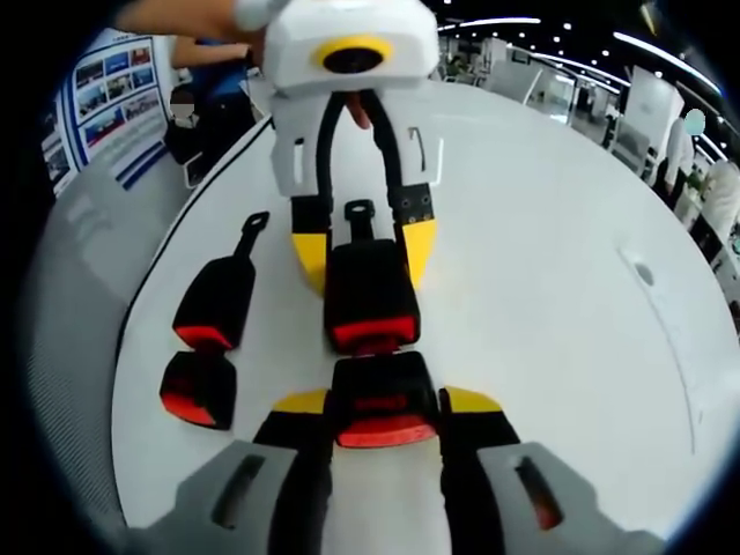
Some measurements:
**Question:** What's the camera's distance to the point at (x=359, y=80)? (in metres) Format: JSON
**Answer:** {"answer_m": 0.086}

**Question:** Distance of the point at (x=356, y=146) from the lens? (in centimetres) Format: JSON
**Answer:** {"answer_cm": 34.2}

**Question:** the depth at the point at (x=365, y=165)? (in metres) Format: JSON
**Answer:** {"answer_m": 0.293}

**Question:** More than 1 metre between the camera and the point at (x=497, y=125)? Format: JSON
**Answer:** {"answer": false}

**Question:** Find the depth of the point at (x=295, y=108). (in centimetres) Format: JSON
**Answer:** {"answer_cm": 10.0}

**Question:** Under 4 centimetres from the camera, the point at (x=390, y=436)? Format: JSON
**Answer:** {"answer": false}

